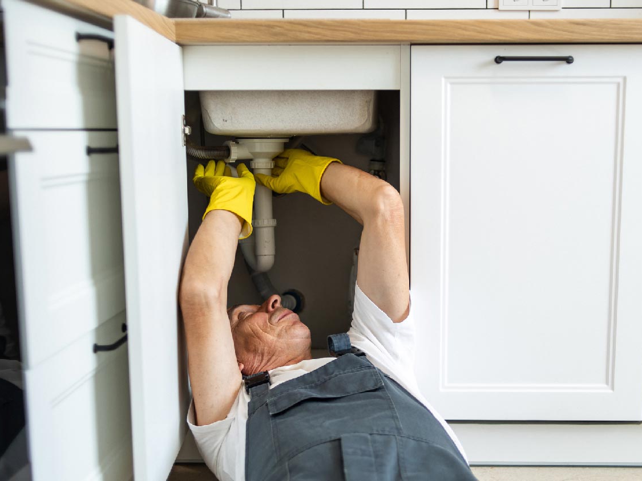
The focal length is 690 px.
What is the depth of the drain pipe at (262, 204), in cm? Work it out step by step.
Edge pixels: (269, 138), (254, 269)
Actual size: about 33.2 cm
Apparent size = sqrt((269 - 254)^2 + (269 - 138)^2) = 132 px
Distance from the camera = focal length * actual size / apparent size = 690 * 33.2 / 132 = 173.5 cm
